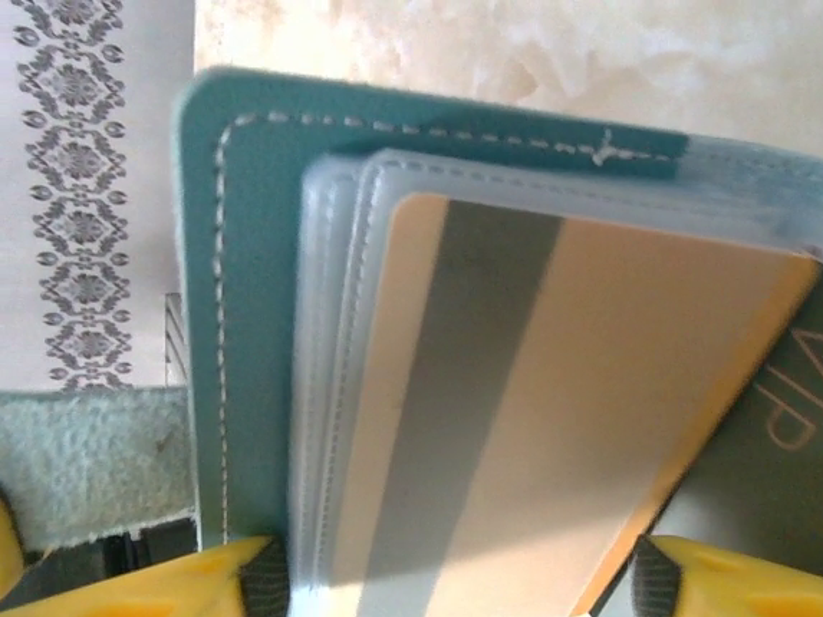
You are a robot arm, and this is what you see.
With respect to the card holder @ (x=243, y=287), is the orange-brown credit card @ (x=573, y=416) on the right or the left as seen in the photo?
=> Right
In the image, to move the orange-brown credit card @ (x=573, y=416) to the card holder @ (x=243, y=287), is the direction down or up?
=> Up
